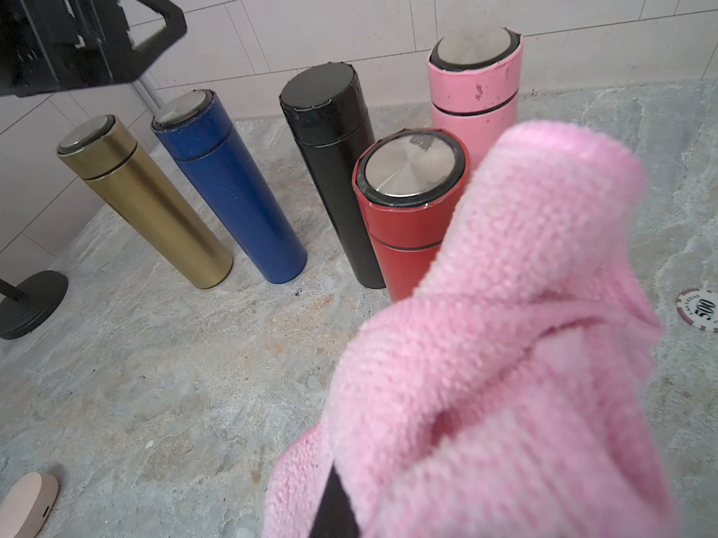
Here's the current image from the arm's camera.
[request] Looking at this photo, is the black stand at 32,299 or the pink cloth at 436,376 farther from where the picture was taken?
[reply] the black stand
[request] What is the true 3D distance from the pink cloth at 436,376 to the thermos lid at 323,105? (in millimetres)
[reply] 208 millimetres
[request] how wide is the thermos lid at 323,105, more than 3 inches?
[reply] no
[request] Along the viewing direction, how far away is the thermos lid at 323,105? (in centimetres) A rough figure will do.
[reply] 23 centimetres
